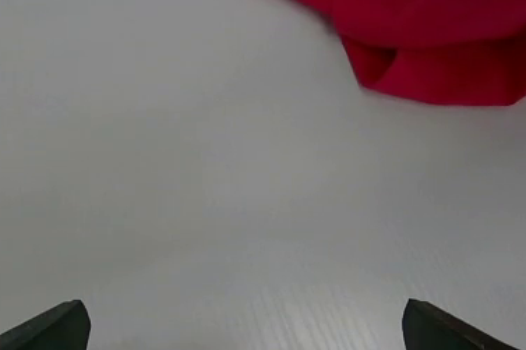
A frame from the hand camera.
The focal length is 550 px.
The crimson cloth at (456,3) lies at roughly 27.3 centimetres from the camera.
With respect to the fingers, the crimson cloth is located on the right.
